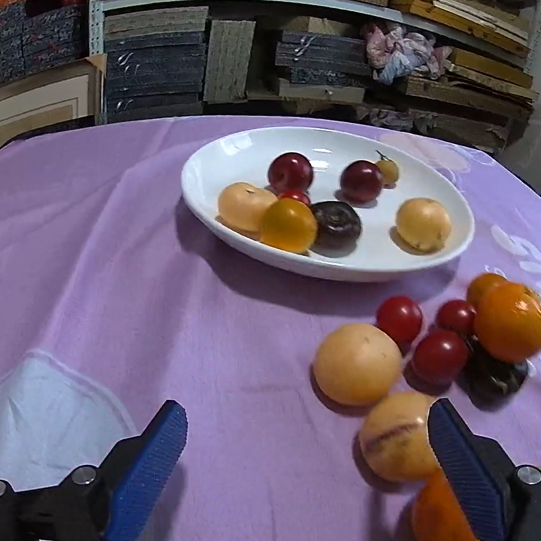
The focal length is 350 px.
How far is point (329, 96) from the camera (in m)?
1.206
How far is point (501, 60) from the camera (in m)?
1.164
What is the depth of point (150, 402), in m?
0.164
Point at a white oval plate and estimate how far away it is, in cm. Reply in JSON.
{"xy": [216, 162], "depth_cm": 30.5}
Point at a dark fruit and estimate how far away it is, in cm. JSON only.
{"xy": [497, 377], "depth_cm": 17.9}
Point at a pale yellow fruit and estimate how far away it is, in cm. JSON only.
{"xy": [356, 363], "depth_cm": 16.6}
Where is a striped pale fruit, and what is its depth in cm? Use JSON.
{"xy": [395, 443], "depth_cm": 13.8}
